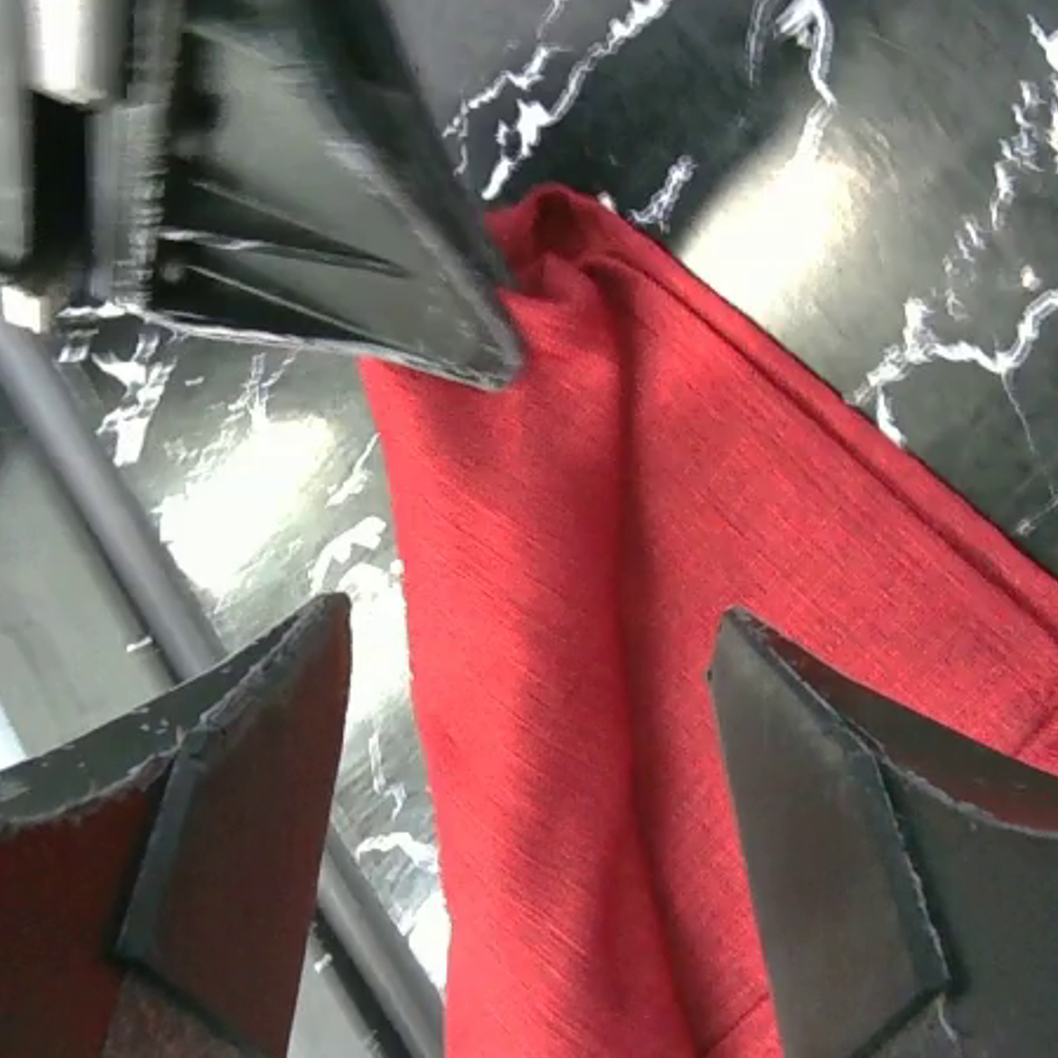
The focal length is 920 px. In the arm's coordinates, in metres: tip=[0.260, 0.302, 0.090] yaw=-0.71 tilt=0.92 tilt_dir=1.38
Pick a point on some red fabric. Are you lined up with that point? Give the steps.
Red fabric: pixel (666, 476)
Going straight down, the gripper lands at: (710, 554)
Offset right in the image ~ -0.011 m
Offset up in the image ~ 0.019 m
Image right, in the arm's axes = (cos(yaw), sin(yaw)) = (cos(-0.71), sin(-0.71)) = (0.758, -0.652)
Image up, in the arm's axes = (-sin(yaw), cos(yaw)) = (0.652, 0.758)
Move = offset right * image right + offset up * image up = -0.011 * (0.758, -0.652) + 0.019 * (0.652, 0.758) = (0.004, 0.022) m
New position = tip + move = (0.260, 0.302) + (0.004, 0.022) = (0.264, 0.324) m
Length of the move = sqrt(0.004**2 + 0.022**2) = 0.022 m
Lined up (within 0.02 m)? 0.022 >= 0.02, so no
